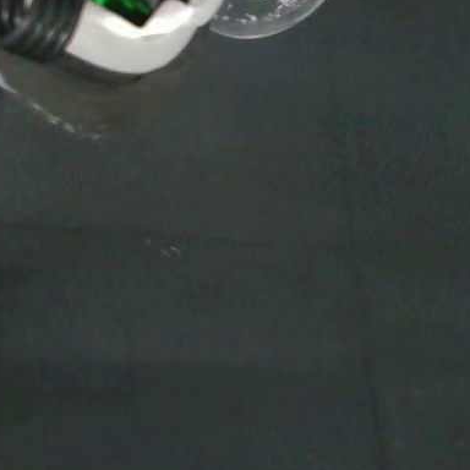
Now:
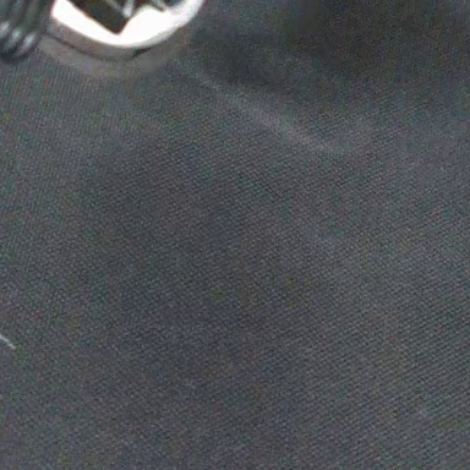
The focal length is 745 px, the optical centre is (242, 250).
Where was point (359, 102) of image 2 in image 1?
[280, 156]
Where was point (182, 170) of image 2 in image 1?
[224, 186]
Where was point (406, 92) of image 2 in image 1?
[296, 151]
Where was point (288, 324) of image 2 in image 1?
[272, 233]
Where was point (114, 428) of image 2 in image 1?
[222, 271]
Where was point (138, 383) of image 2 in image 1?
[226, 256]
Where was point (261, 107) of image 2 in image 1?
[246, 161]
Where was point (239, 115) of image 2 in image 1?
[239, 165]
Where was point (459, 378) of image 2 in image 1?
[332, 245]
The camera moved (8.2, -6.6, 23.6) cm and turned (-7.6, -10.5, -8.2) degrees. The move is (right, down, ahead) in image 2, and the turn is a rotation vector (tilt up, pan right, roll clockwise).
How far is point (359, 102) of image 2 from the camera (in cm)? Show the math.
In image 1: (280, 156)
Lens distortion: small
Without the rotation = (280, 156) rotated by (7.6, 10.5, 8.2) degrees = (444, 66)
Shift in x = 444 - 359 = 85 px
Pixels from centre = 444 - 242 = 202 px
Depth = (focal length * move right - pixels from centre * move ahead) / shift = (745 * 8.2 - 202 * 23.6) / 85 = (6109 - 4767.2) / 85 = 1341.8 / 85 = 15.8 cm
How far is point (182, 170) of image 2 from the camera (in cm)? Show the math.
In image 1: (224, 186)
Lens distortion: small
Without the rotation = (224, 186) rotated by (7.6, 10.5, 8.2) degrees = (379, 91)
Shift in x = 379 - 182 = 197 px
Pixels from centre = 379 - 242 = 137 px
Depth = (focal length * move right - pixels from centre * move ahead) / shift = (745 * 8.2 - 137 * 23.6) / 197 = (6109 - 3233.2) / 197 = 2875.8 / 197 = 14.6 cm
